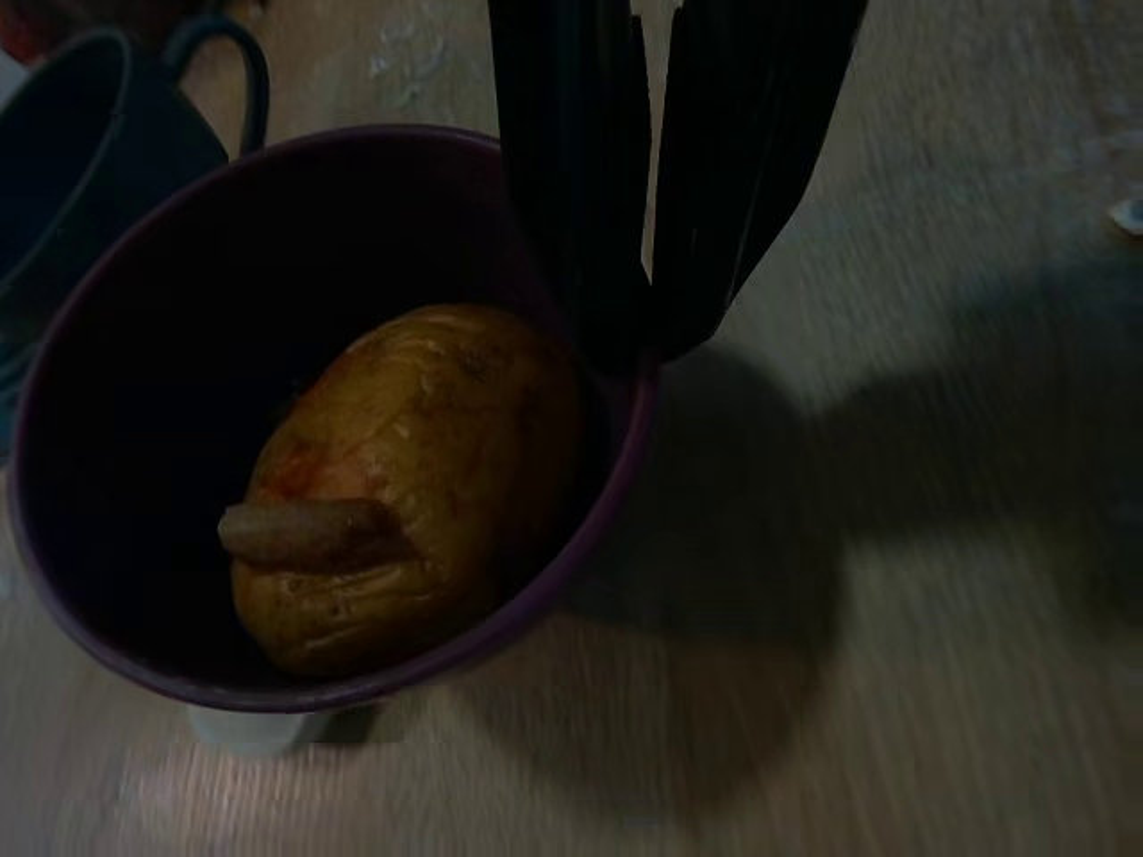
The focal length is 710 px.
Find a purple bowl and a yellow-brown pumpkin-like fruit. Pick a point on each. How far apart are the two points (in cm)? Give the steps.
Purple bowl: at (108, 591), depth ≈ 10.3 cm
Yellow-brown pumpkin-like fruit: at (402, 502), depth ≈ 10.2 cm
Gap across the image ≈ 4.6 cm
Depth gap = 10.3 - 10.2 = 0.1 cm
Straight-line distance = √(gap across the image² + depth gap²) = √(4.6² + 0.1²) = 4.6 cm
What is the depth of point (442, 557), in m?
0.102
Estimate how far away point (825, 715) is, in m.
0.112
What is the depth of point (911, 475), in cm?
12.1
